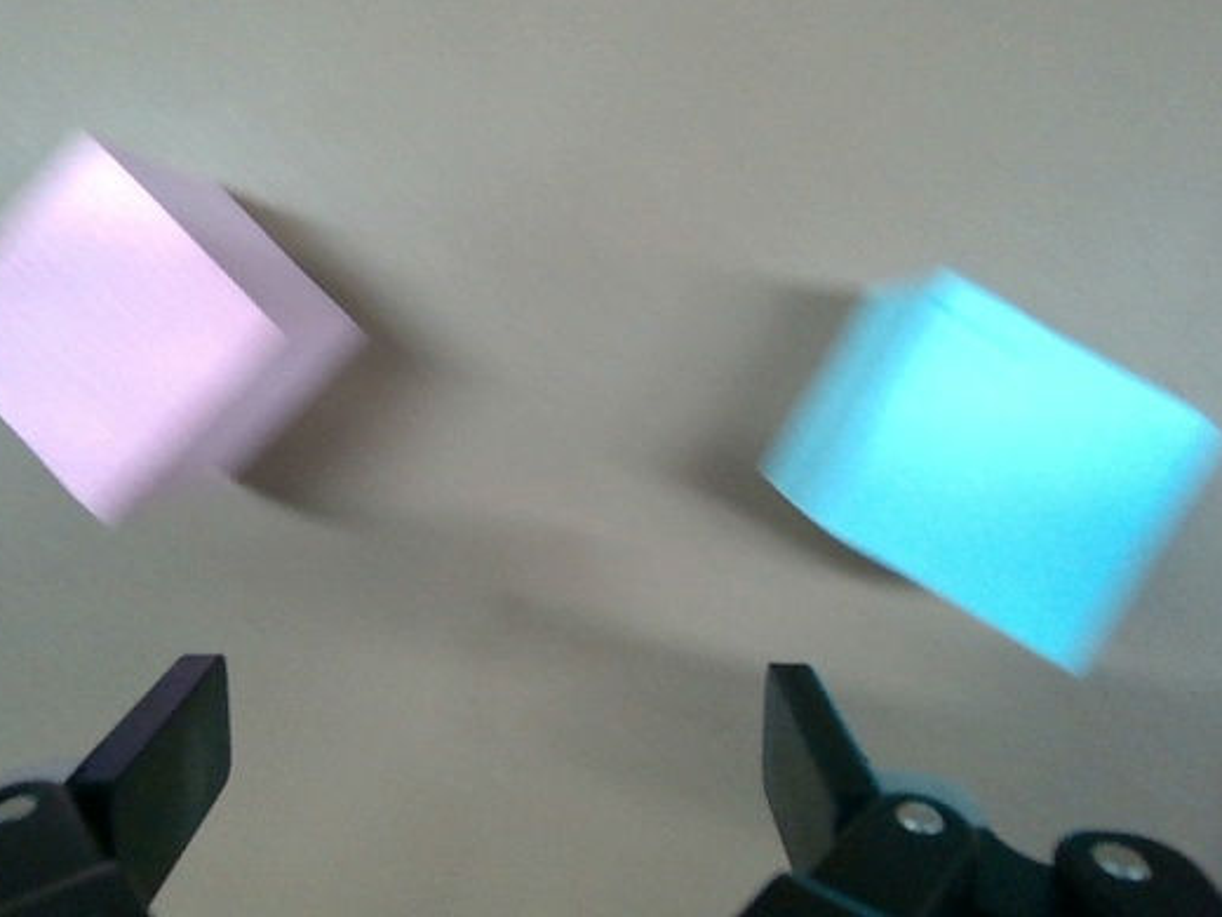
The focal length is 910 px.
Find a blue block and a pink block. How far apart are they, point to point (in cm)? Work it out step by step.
Blue block: pixel (978, 452), depth ≈ 18.4 cm
Pink block: pixel (128, 316), depth ≈ 19.8 cm
Gap in the image plane ≈ 18.2 cm
Depth gap = 19.8 − 18.4 = 1.4 cm
Total distance = √(gap in the image plane² + depth gap²) = √(18.2² + 1.4²) = 18.3 cm
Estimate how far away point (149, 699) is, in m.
0.131
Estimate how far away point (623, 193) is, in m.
0.252
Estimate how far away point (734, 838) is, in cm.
25.0
